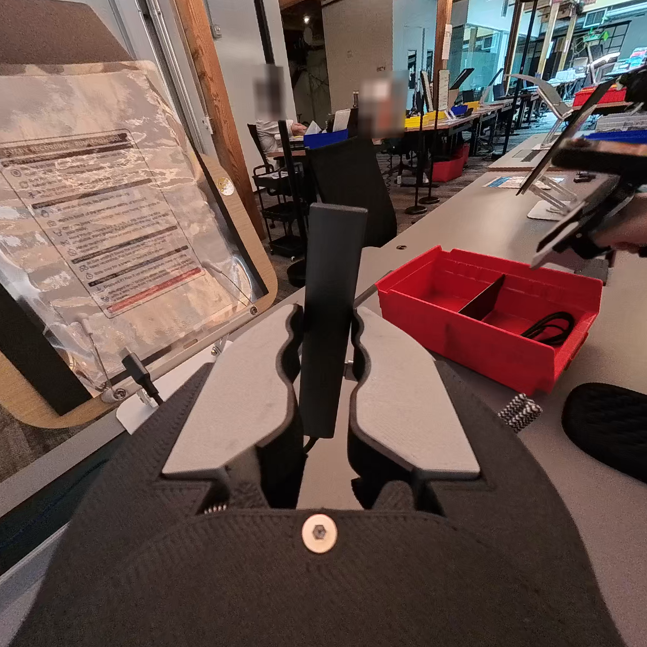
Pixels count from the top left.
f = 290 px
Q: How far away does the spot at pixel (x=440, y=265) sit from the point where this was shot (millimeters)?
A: 651 millimeters
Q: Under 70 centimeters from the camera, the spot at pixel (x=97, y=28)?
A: yes
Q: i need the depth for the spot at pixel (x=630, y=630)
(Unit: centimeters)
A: 22.8 centimeters
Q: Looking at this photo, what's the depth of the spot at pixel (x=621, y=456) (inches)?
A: 12.5 inches
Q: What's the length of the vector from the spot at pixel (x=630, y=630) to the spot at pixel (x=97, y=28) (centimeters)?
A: 82.9 centimeters
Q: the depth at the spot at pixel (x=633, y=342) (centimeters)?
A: 47.5 centimeters
